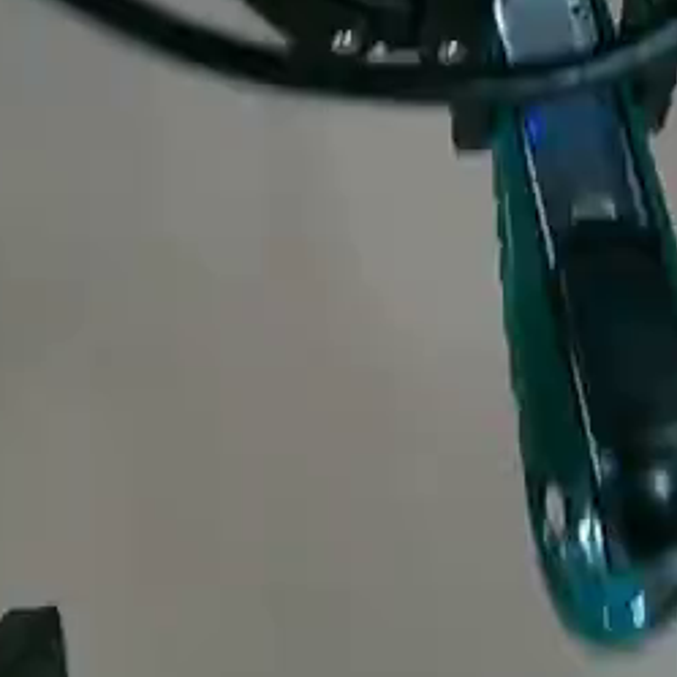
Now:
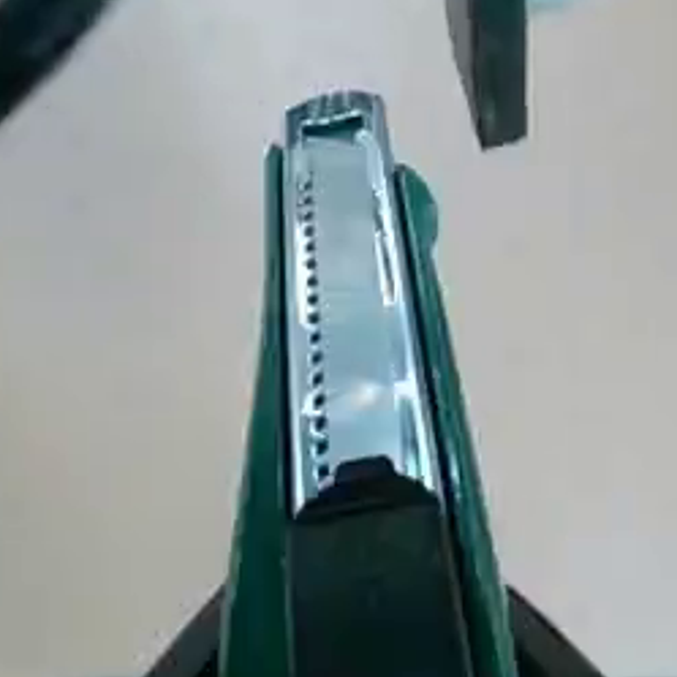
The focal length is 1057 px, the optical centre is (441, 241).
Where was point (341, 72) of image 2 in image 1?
hidden
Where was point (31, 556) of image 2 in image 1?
[101, 448]
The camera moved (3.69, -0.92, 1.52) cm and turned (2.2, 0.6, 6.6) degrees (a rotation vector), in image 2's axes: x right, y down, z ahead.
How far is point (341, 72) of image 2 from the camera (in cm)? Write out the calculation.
Same point in image 1: hidden, so can't triangulate
Depth ≈ 56.3 cm
